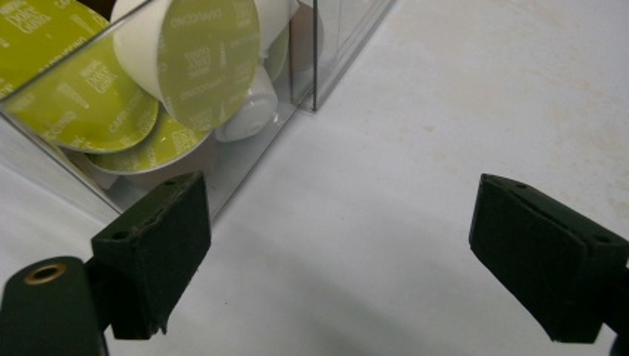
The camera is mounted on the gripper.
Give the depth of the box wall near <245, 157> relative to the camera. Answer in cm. About 16.9 centimeters
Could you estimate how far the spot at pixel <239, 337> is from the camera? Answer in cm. About 12.7 centimeters
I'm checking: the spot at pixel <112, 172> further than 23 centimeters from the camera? No
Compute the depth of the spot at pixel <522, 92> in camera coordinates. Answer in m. About 0.213 meters
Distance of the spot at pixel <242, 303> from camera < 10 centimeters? No
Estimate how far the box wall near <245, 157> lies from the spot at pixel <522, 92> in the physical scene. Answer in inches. About 7.3 inches
